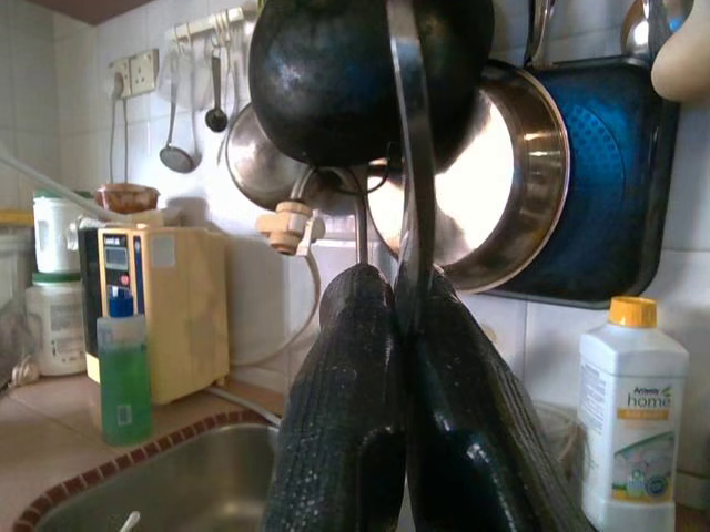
Tell me how far into the scene the spot at pixel (209, 33) sits, measured from the camera. (in centimeters) Answer in JSON.
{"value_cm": 78.6}

camera to the spot at pixel (589, 22) distance pls
(in centimeters) Answer in JSON.
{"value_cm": 49.3}

From this vantage point, how far off is the spot at pixel (686, 227), in centimeters? Answer in JSON.
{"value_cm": 46.4}

Guess how far the spot at pixel (43, 22) is from the lens. (in centimeters) Answer in JSON.
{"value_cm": 104.9}

Give me the difference in range between the spot at pixel (247, 22) and the spot at pixel (565, 392), the first being farther. (in centimeters) Answer in JSON.
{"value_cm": 20.4}

